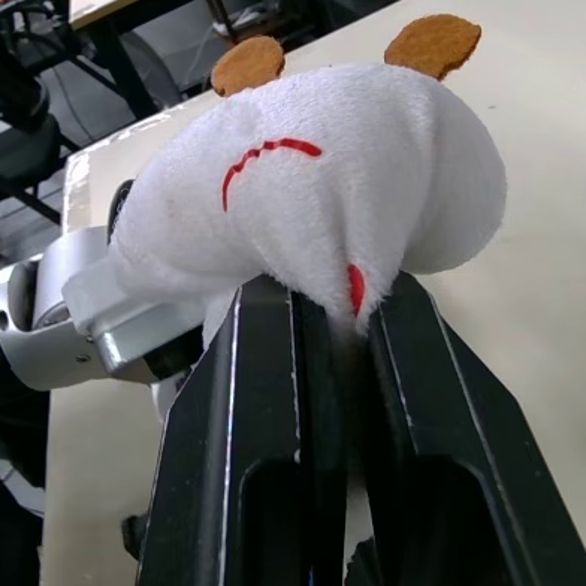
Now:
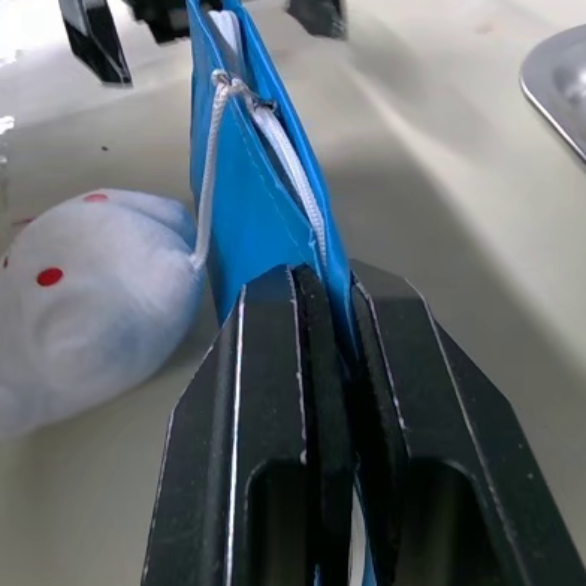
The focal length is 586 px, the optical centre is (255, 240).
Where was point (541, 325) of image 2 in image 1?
out of view
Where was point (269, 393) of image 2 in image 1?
on the gripper
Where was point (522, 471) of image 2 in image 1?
on the gripper
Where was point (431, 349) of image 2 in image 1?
on the gripper
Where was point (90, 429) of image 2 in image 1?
out of view
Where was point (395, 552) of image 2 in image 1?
on the gripper
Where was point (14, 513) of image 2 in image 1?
out of view
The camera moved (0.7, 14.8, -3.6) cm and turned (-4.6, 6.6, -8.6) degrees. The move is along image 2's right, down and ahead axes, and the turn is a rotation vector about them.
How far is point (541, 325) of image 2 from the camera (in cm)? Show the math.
Same point in image 1: out of view, so can't triangulate
Depth ≈ 17.3 cm
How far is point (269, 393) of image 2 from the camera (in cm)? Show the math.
Same point in image 1: it moves with the camera, so can't triangulate
Depth ≈ 6.2 cm
